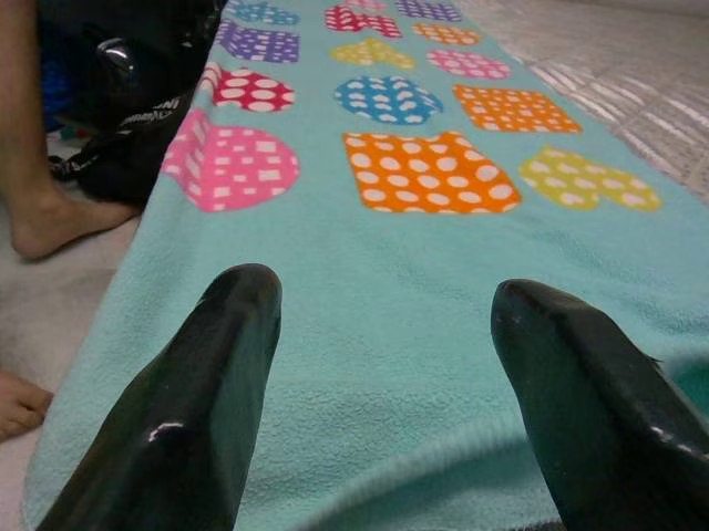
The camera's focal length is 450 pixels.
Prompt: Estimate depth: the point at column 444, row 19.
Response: 888 millimetres

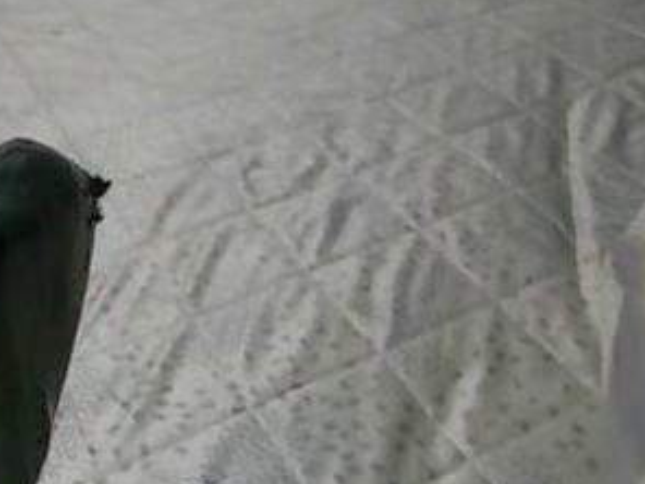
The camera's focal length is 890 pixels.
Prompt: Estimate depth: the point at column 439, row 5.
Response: 975 millimetres

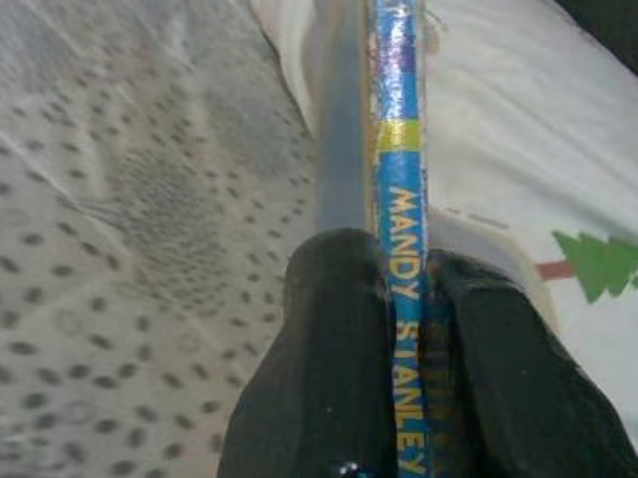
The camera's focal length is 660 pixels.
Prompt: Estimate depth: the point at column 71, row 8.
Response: 414 millimetres

